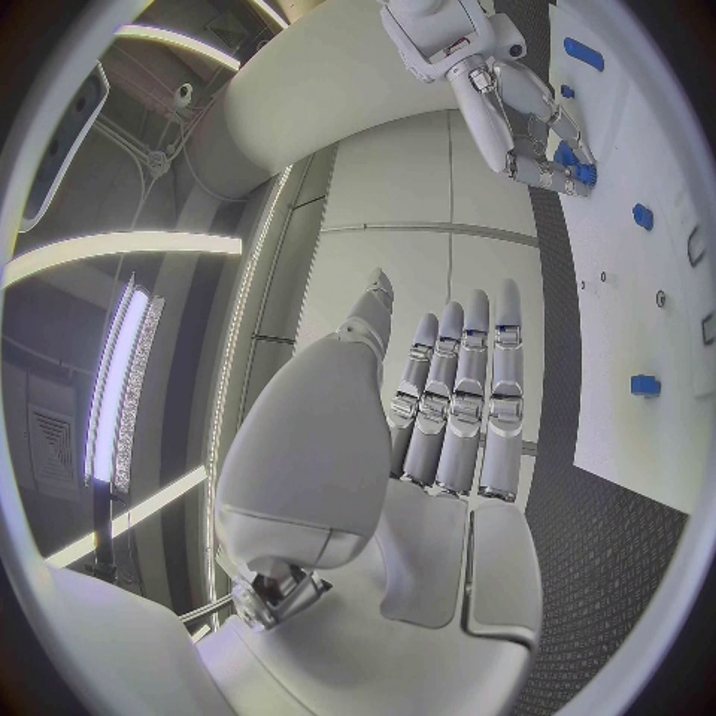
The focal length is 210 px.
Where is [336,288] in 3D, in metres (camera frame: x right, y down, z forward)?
(-0.147, -0.339, 1.136)

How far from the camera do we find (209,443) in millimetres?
1175

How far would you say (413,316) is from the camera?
0.94 m

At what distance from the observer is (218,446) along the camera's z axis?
1.26m

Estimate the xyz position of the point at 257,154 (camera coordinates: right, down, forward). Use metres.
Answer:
(-0.799, -1.270, 1.120)

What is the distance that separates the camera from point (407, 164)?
40.46 inches

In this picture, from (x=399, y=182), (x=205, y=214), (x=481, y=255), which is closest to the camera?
(x=481, y=255)

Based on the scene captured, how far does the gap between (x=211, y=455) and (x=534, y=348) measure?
2.02 m

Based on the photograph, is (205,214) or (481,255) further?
(205,214)

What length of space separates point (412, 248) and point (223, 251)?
4.319 ft

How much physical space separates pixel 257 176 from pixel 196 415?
1656 mm

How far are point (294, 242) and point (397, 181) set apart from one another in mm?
1068

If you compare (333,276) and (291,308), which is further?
(291,308)

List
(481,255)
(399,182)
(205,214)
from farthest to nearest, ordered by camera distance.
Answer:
(205,214)
(399,182)
(481,255)

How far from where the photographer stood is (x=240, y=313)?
4.534 ft

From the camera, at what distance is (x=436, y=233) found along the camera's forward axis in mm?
934

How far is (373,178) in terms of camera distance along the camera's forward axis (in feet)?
3.66

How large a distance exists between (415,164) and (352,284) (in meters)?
0.74

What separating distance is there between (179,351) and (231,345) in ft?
1.52

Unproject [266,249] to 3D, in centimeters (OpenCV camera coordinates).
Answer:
(-87.8, -82.5, 163.8)

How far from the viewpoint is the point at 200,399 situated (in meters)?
1.25

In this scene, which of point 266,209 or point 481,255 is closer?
point 481,255

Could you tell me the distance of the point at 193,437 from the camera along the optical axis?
1248 mm
